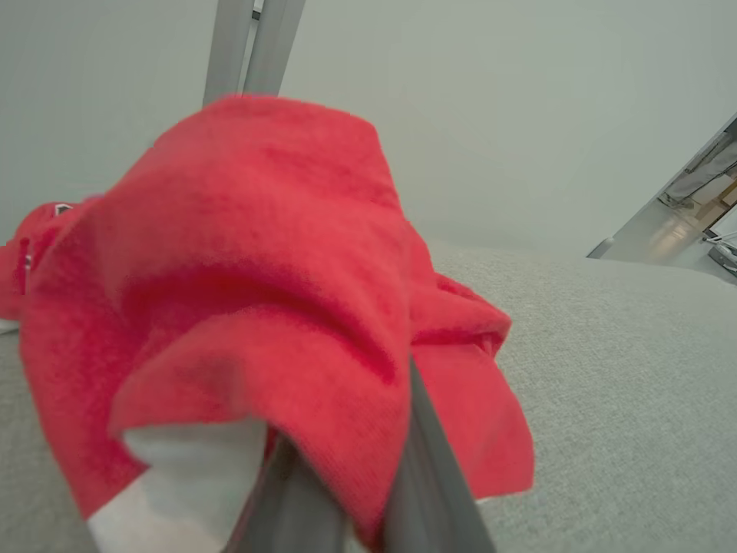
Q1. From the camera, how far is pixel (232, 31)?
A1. 0.360 m

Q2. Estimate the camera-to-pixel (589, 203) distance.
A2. 0.844 m

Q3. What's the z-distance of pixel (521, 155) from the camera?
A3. 0.648 m

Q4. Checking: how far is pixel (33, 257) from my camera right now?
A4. 0.123 m

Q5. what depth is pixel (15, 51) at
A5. 0.298 m

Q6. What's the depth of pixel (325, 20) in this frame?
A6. 0.385 m

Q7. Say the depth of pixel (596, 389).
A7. 0.235 m

